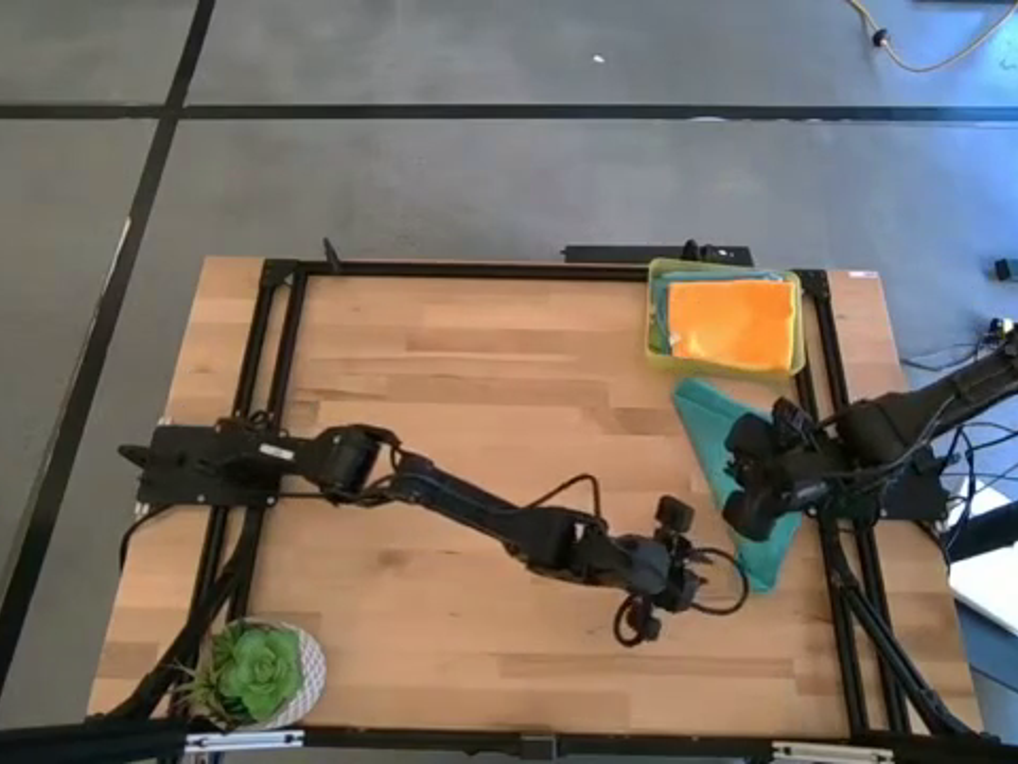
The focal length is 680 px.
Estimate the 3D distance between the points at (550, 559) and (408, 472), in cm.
19.3
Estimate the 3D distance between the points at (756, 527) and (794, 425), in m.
0.14
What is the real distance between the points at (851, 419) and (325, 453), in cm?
57.2
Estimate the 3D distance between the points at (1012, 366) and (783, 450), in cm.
24.7
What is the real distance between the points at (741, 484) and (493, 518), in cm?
32.4
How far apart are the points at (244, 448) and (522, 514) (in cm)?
38.5
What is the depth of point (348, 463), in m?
0.75
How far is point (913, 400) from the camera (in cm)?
69.9
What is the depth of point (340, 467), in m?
0.75
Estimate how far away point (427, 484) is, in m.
0.74
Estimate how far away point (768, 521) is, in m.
0.83
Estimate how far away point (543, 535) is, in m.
0.78
